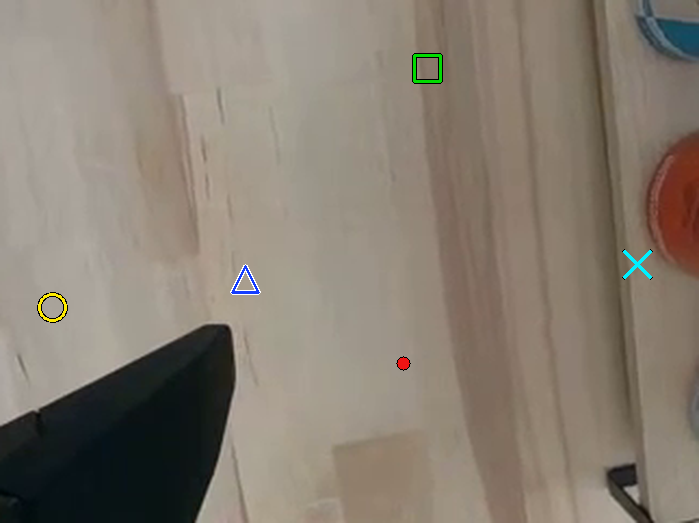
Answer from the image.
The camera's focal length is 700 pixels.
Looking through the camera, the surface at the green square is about 32.2 centimetres away.
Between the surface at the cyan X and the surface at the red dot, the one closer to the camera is the surface at the cyan X.
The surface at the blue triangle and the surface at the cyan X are 17.9 centimetres apart.
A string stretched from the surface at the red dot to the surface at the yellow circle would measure 16.4 centimetres.
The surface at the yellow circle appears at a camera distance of 33.5 centimetres.
